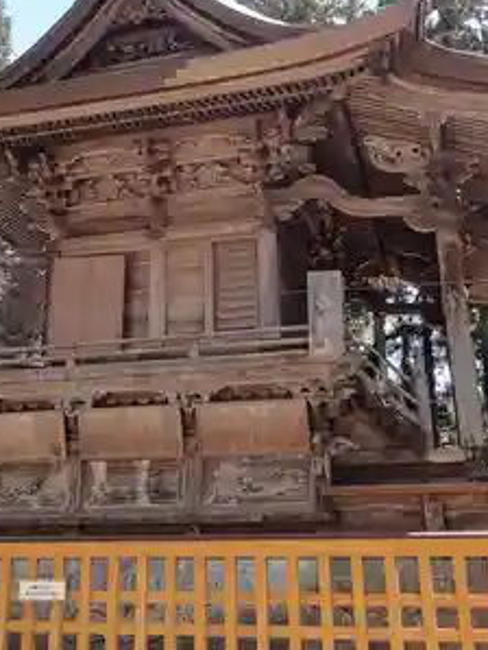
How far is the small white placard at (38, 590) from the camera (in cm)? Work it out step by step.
Edge pixels: (17, 590), (66, 590)
Physical size ≈ 28.5 cm
Size in pixels = 66 - 17 = 49 px
Focal length ≈ 750 px
Distance from the camera = focal length · physical size / size in pixels = 750 · 28.5 / 49 = 436.2 cm
